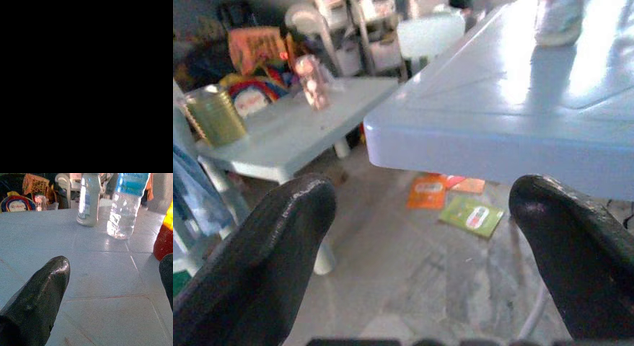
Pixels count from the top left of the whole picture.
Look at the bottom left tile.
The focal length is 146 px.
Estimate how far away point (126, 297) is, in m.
0.174
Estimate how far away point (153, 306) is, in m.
0.168
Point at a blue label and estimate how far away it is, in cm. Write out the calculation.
Pixel: (132, 184)
Edges: (117, 179), (146, 184)
Apparent size = √((146 − 117)² + (184 − 179)²) = 29 px
True size ≈ 5.6 cm
Distance from the camera = focal length × true size ÷ apparent size = 146 × 5.6 ÷ 29 = 28.2 cm
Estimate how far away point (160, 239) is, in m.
0.265
